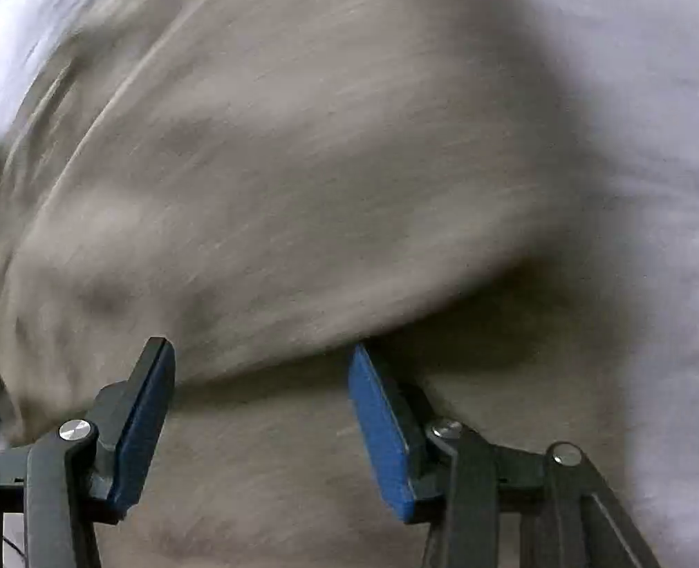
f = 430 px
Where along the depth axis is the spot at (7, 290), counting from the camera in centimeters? 21.8
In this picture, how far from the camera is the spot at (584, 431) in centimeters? 9.0
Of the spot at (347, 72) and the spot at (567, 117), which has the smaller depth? spot at (567, 117)
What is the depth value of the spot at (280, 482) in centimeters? 13.1
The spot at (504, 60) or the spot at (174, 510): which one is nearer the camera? spot at (504, 60)
